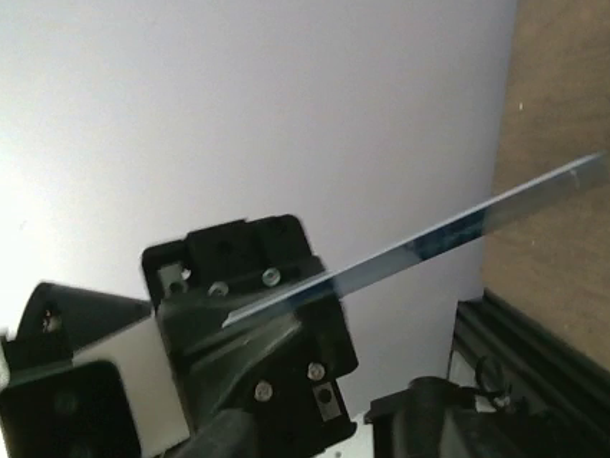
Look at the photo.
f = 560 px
Which of pixel x=203, y=409 and pixel x=276, y=190 is at the front, depth-wise?
=> pixel x=203, y=409
Estimate depth: pixel x=56, y=240. In mm, please.
=> 706
Determine whether pixel x=53, y=315 is positioned farther from the camera than pixel x=402, y=296. Yes or no?
=> No
